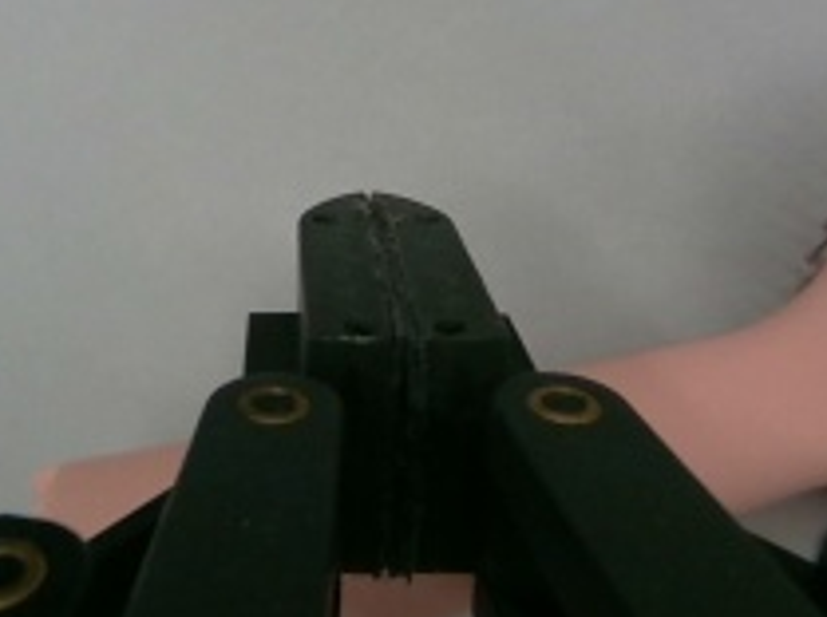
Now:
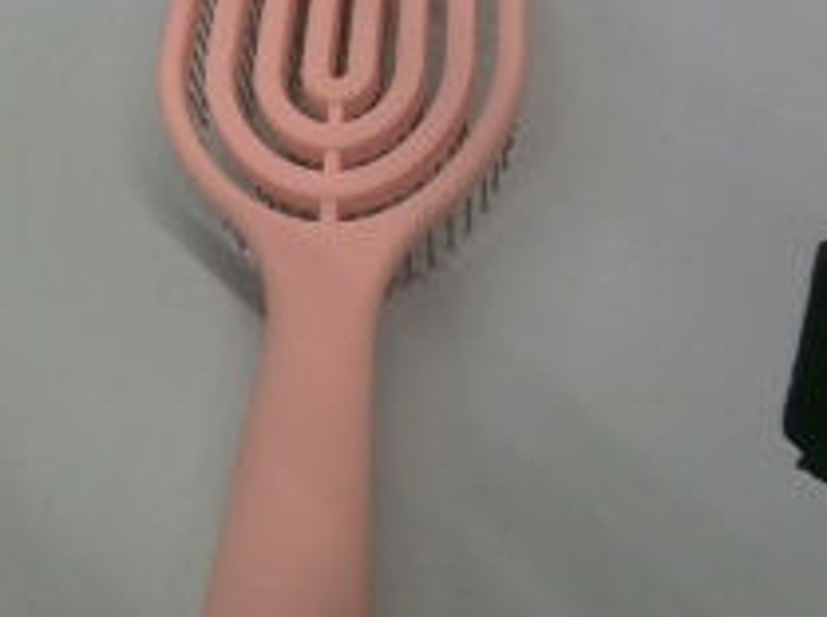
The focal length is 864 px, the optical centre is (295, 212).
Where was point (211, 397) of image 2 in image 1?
hidden
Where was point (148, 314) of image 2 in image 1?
hidden
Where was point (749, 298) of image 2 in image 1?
out of view
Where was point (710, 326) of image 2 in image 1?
out of view
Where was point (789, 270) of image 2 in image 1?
out of view
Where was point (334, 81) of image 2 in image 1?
moved
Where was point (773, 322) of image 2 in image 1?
out of view
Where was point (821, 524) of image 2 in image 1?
out of view
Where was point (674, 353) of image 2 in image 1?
out of view
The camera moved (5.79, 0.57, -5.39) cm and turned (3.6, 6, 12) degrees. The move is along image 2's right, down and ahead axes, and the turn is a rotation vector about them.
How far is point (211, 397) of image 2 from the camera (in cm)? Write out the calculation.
In image 1: hidden, so can't triangulate
Estimated depth: about 17.2 cm
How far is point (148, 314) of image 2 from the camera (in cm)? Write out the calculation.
In image 1: hidden, so can't triangulate
Estimated depth: about 18.2 cm
